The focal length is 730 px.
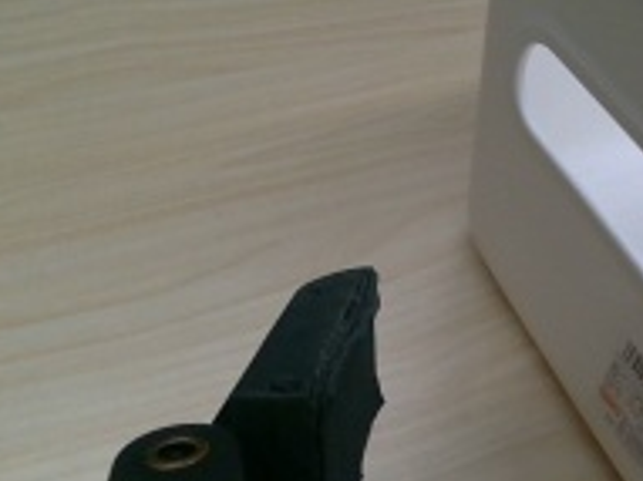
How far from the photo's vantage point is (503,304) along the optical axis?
10.27 inches

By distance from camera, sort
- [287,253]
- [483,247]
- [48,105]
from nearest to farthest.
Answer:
[483,247]
[287,253]
[48,105]

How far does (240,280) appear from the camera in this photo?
10.80 inches

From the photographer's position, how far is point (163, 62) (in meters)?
0.362

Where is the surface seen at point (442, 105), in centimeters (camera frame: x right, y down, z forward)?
(5.6, -6.2, 33.7)

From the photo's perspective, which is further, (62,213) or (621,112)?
(62,213)

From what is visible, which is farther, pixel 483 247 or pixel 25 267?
pixel 25 267

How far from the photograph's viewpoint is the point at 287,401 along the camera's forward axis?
7.5cm

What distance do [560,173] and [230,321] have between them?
130 mm

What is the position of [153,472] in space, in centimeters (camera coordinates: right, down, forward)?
(-1.5, 2.2, 7.0)

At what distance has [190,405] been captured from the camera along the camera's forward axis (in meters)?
0.242

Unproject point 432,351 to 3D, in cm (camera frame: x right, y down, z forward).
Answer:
(3.9, 3.8, 25.0)

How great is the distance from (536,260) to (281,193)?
0.121 m

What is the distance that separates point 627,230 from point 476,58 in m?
0.128

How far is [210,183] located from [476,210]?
0.111m

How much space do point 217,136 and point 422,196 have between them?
0.092 meters

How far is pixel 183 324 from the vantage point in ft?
0.863

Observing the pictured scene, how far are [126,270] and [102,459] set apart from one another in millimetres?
73

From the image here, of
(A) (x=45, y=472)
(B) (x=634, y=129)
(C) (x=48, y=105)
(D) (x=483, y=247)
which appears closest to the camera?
(B) (x=634, y=129)

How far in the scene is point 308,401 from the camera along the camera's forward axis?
2.94 inches

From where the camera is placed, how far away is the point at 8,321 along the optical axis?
0.268 m

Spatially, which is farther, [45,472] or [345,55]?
[345,55]

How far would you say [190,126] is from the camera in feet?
1.088
